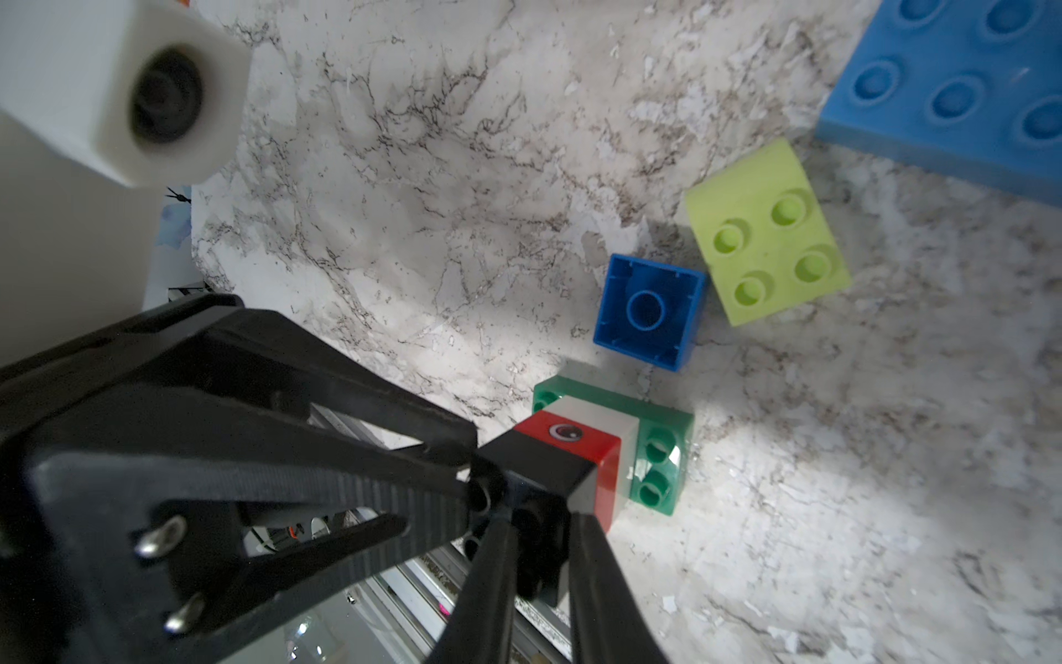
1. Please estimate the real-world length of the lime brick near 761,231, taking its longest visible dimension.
Around 0.044 m long.
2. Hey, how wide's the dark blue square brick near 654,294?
0.033 m wide.
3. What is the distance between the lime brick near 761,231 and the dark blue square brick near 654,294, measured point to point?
approx 0.035 m
